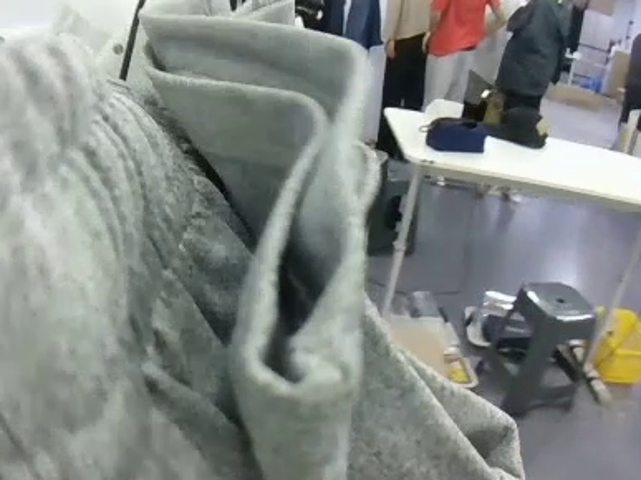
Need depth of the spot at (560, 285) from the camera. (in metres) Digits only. 2.14
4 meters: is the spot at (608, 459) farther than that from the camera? No.
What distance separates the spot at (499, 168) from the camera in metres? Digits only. 1.78
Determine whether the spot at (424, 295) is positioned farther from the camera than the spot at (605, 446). Yes.
